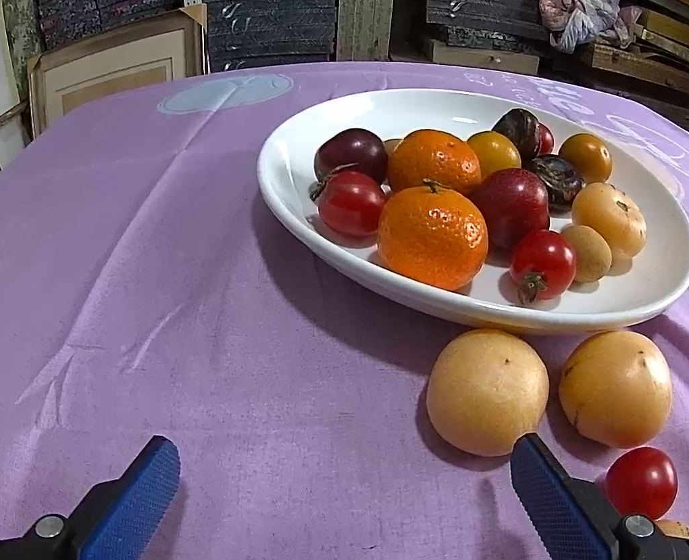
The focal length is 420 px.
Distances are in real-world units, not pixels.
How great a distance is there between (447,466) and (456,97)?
28.9 cm

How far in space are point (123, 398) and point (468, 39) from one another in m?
1.300

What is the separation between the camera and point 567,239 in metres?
0.175

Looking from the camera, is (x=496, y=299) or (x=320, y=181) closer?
(x=496, y=299)

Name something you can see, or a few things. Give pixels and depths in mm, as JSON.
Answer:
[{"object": "cherry tomato", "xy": [640, 481], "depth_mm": 97}, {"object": "white oval plate", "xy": [676, 274], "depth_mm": 157}]

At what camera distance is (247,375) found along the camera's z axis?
15.8 cm

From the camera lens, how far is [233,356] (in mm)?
165

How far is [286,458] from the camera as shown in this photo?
0.132m

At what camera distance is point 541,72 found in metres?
1.146

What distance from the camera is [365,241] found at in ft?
0.648

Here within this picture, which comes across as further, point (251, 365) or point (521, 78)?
point (521, 78)

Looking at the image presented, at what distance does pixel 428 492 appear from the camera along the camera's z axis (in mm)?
122

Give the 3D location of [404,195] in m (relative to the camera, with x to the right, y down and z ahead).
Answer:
(0.024, -0.034, 0.164)

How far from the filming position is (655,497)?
0.093 metres

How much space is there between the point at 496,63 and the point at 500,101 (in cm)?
102.8

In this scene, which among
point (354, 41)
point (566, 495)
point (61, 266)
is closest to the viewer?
point (566, 495)

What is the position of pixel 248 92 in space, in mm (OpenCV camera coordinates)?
(-110, -219, 441)

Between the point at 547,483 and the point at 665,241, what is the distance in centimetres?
18.7
